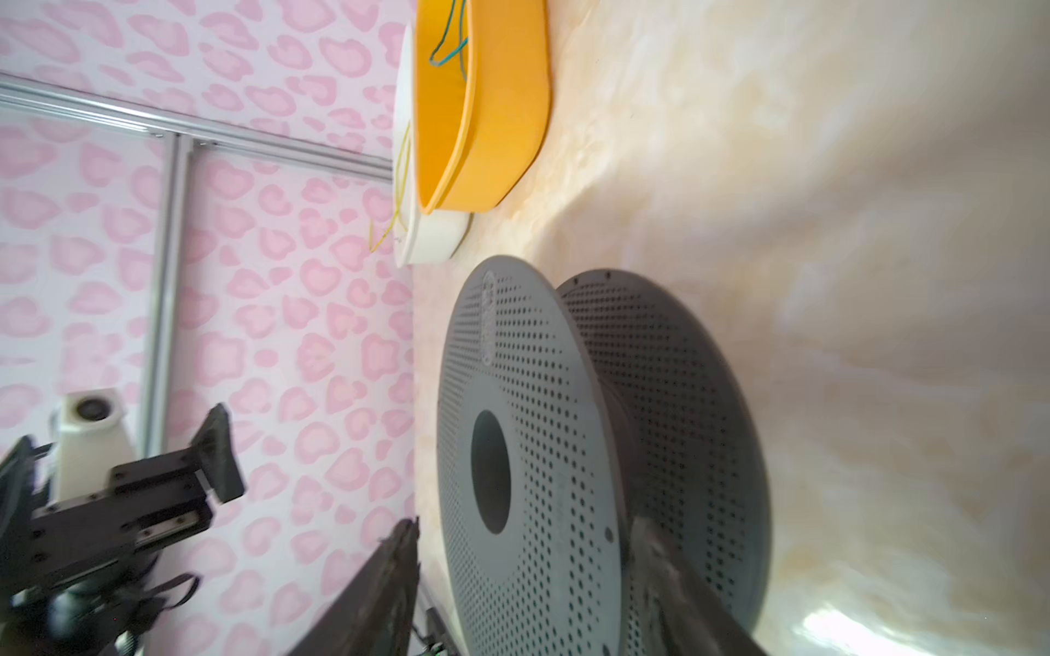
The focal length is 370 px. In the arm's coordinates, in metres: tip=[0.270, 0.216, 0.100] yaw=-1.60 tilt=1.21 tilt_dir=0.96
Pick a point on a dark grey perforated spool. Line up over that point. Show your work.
Dark grey perforated spool: at (698, 486)
Where the gripper would land: (588, 523)
Offset right in the image ≈ -0.015 m (as if seen from straight overhead; perspective puts the point's pixel right of the landing spot)
Offset up in the image ≈ -0.003 m
Image right, in the arm's axes = (cos(yaw), sin(yaw)) = (cos(-1.60), sin(-1.60)) = (-0.029, -1.000)
Image up, in the arm's axes = (-sin(yaw), cos(yaw)) = (1.000, -0.029)
Move = offset right × image right + offset up × image up = -0.015 × (-0.029, -1.000) + (-0.003) × (1.000, -0.029) = (-0.003, 0.015) m
Target = tip + move = (0.270, 0.216) + (-0.003, 0.015) = (0.267, 0.231) m
Distance to move = √((-0.003)² + 0.015²) = 0.015 m
Lined up before the move (within 0.02 m)? 0.015 < 0.02, so yes
